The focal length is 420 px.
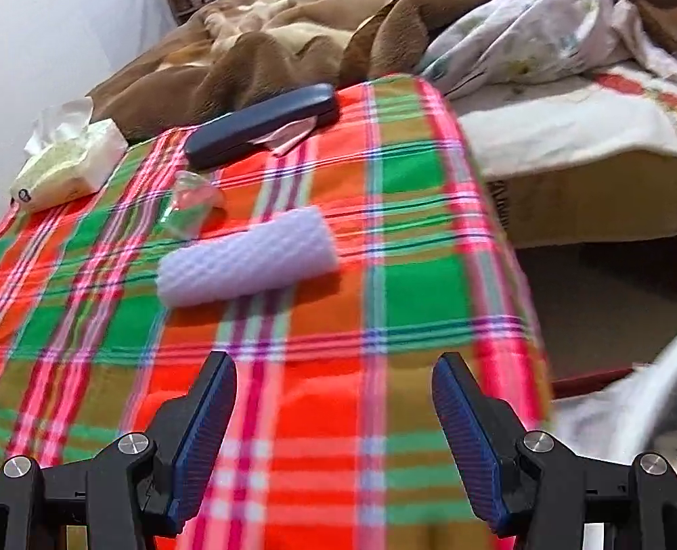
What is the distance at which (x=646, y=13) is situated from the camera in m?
0.49

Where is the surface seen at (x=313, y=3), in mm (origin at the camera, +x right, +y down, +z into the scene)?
(-45, -518, 672)

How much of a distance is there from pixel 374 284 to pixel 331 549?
0.14m

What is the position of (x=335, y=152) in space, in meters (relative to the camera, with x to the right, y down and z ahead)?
(-0.002, -0.096, 0.317)

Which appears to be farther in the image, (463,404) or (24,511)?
(463,404)

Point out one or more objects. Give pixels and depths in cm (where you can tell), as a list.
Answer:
- white foam net sleeve [248,256]
- clear plastic cup [193,209]
- plaid cloth [374,419]: 17.5 cm
- dark glasses case [262,124]
- tissue pack [76,161]: 36.8 cm

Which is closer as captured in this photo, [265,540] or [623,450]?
[623,450]

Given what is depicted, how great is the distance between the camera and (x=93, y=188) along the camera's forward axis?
0.38 metres

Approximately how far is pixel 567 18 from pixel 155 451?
27.09 inches

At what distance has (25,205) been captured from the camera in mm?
391

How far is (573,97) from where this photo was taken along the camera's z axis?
48.7 cm

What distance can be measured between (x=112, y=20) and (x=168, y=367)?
6.365ft

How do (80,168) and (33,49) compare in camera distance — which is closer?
(80,168)

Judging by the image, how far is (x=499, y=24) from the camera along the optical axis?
45.9 cm

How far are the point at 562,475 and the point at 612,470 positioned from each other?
1.7 centimetres

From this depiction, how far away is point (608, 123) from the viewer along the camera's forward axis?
17.34 inches

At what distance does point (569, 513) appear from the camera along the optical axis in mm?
56

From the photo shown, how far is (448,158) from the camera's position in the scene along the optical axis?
28.1cm
